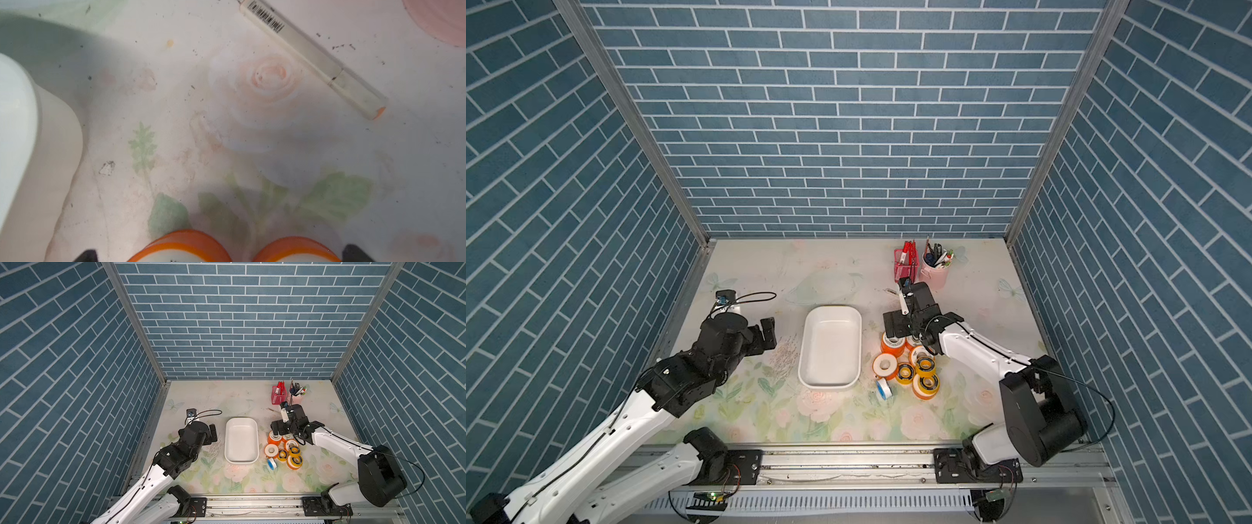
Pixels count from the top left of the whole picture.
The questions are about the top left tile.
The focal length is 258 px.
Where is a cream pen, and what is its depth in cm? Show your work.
Location: (311, 55)
Edge pixels: (242, 1), (382, 112)
Size in the image = √((382 − 242)² + (112 − 1)²) = 179 px
Real size ≈ 13.1 cm
Distance = focal length × real size ÷ size in the image = 258 × 13.1 ÷ 179 = 18.9 cm
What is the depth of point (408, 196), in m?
0.175
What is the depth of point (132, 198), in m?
0.194
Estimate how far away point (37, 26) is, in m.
0.242
